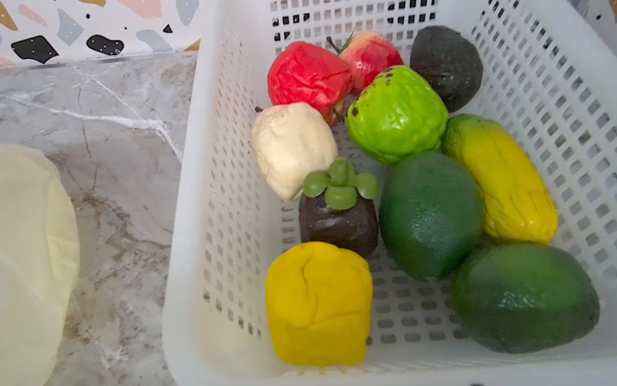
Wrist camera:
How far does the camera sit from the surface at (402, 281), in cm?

About 27.4cm

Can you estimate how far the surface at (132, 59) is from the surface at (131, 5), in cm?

About 6.0cm

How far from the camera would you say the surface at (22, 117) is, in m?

About 0.405m

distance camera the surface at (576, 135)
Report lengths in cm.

About 25.2cm

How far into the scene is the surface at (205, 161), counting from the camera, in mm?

About 218mm

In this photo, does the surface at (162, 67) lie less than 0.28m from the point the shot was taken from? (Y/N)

N

